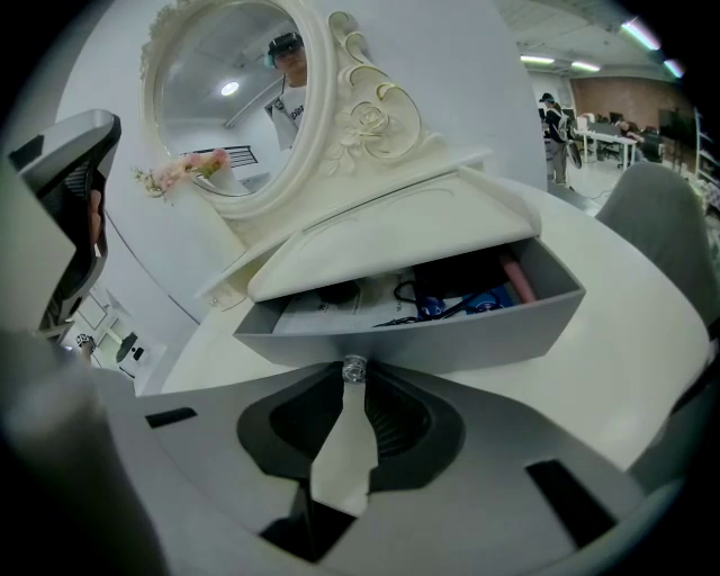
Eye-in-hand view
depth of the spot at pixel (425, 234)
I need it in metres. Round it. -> 0.11 metres.
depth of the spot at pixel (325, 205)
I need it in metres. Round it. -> 0.34 metres.
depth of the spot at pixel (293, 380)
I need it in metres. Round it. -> 0.08 metres.
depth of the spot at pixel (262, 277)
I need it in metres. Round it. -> 0.18 metres.
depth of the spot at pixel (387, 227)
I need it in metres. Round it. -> 0.14 metres.
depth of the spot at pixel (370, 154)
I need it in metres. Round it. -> 0.27 metres.
